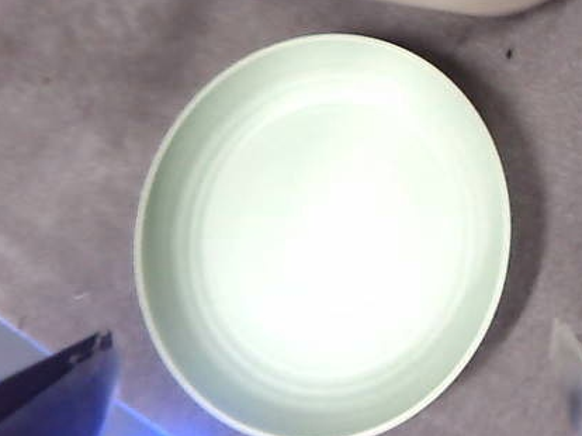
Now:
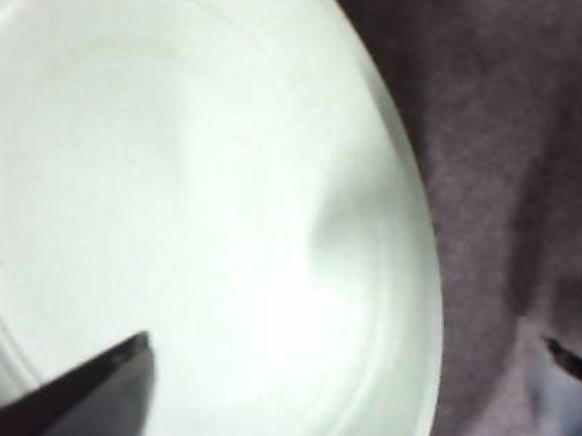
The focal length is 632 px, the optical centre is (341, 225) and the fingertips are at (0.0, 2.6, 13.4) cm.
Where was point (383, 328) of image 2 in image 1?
[462, 291]
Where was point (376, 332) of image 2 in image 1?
[457, 294]
